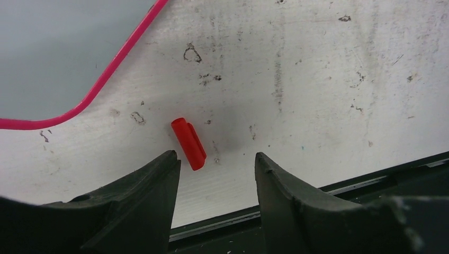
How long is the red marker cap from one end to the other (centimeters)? It's 4.3 centimeters long.
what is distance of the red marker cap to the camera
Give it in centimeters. It's about 16.9 centimeters away.
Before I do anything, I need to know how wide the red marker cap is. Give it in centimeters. 1.5 centimeters or so.
